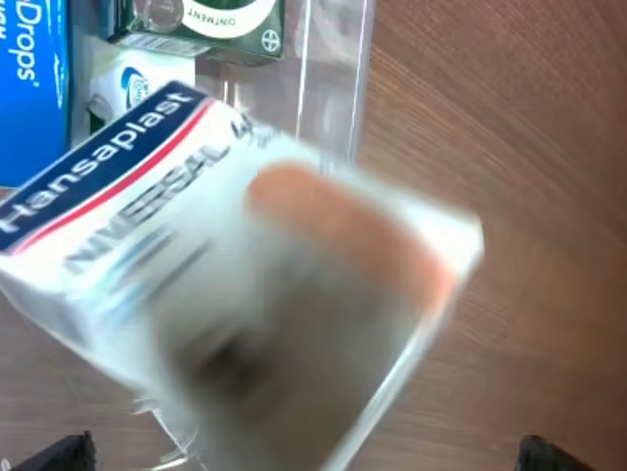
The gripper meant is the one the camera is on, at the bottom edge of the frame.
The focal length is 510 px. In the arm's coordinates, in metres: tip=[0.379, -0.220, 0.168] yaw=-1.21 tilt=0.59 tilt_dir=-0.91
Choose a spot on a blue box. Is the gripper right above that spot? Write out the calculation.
Blue box: pixel (11, 30)
Going straight down, the gripper lands at: (100, 260)
Error right in the picture ≈ -0.031 m
Error up in the picture ≈ 0.084 m
Picture right, in the arm's axes = (cos(yaw), sin(yaw)) = (cos(-1.21), sin(-1.21)) = (0.353, -0.936)
Picture up, in the arm's axes = (-sin(yaw), cos(yaw)) = (0.936, 0.353)
Move = error right × picture right + error up × picture up = -0.031 × (0.353, -0.936) + 0.084 × (0.936, 0.353) = (0.068, 0.059) m
New position = tip + move = (0.379, -0.220) + (0.068, 0.059) = (0.447, -0.161) m
Distance to move = √(0.068² + 0.059²) = 0.090 m
Lined up (within 0.02 m)? 0.090 ≥ 0.02, so no
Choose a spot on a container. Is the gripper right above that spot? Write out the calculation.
Container: pixel (11, 392)
Going straight down, the gripper lands at: (100, 260)
Error right in the picture ≈ -0.046 m
Error up in the picture ≈ -0.059 m
Picture right, in the arm's axes = (cos(yaw), sin(yaw)) = (cos(-1.21), sin(-1.21)) = (0.353, -0.936)
Picture up, in the arm's axes = (-sin(yaw), cos(yaw)) = (0.936, 0.353)
Move = error right × picture right + error up × picture up = -0.046 × (0.353, -0.936) + (-0.059) × (0.936, 0.353) = (-0.071, 0.022) m
New position = tip + move = (0.379, -0.220) + (-0.071, 0.022) = (0.308, -0.198) m
Distance to move = √((-0.071)² + 0.022²) = 0.074 m
Lined up (within 0.02 m)? 0.074 ≥ 0.02, so no
